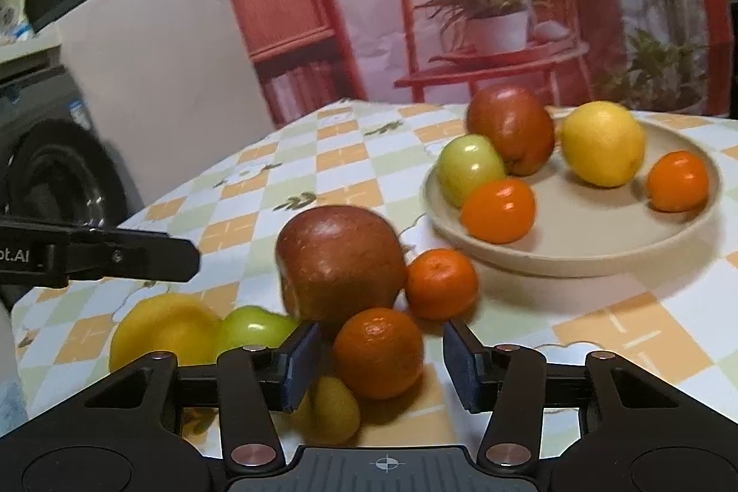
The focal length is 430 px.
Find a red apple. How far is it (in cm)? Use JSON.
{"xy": [509, 115], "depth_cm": 27.9}
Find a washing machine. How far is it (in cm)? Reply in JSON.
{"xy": [20, 146], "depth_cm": 80.7}
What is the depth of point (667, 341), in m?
0.155
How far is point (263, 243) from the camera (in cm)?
33.1
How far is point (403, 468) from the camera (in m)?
0.053
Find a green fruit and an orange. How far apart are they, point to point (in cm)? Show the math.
Green fruit: pixel (471, 163), depth ≈ 25.8 cm
Orange: pixel (380, 346), depth ≈ 16.0 cm
Gap in the image plane ≈ 10.0 cm
Depth gap = 25.8 − 16.0 = 9.8 cm
Straight-line distance = √(gap in the image plane² + depth gap²) = √(10.0² + 9.8²) = 14.0 cm
